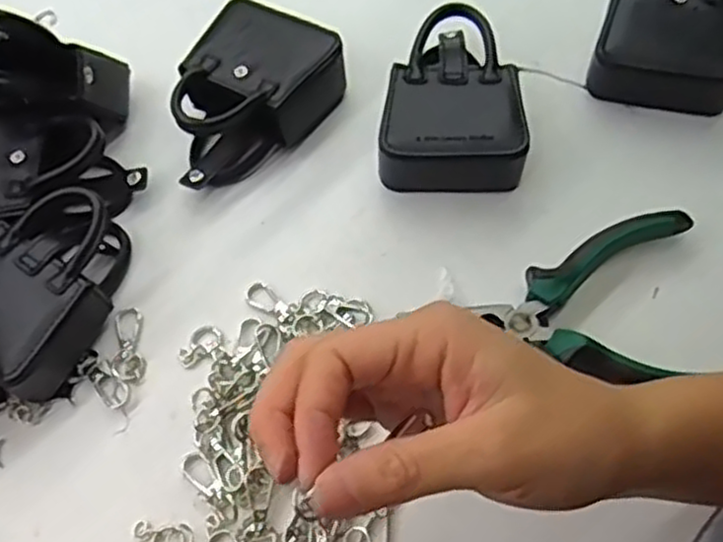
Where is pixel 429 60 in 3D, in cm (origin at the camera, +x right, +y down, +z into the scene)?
(3.7, -11.3, 41.8)

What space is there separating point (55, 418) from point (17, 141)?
0.147 metres

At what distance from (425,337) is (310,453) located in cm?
5.1

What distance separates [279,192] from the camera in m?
0.421

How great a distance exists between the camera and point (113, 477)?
0.350m

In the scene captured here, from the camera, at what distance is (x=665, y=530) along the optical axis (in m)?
0.330

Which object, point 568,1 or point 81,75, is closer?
point 81,75

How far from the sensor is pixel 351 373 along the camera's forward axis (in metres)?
0.238

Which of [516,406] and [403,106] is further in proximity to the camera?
[403,106]

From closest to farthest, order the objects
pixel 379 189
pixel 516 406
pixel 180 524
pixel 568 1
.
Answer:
pixel 516 406, pixel 180 524, pixel 379 189, pixel 568 1

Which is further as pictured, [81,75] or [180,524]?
[81,75]

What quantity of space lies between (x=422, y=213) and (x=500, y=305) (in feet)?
0.245

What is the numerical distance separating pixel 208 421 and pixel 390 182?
160 mm

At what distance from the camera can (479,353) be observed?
0.778ft

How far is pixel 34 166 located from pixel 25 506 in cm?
17.1

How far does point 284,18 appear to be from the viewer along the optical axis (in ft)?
1.420

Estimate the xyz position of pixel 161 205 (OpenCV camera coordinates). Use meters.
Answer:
(-0.111, -0.036, 0.419)

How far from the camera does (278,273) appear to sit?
398 millimetres

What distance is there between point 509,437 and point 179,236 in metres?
0.246

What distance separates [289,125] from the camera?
1.358 ft

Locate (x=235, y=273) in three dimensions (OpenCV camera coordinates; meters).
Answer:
(-0.067, 0.002, 0.397)

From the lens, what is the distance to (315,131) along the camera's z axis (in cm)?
43.5

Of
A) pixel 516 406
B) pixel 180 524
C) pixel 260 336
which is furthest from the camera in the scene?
pixel 260 336
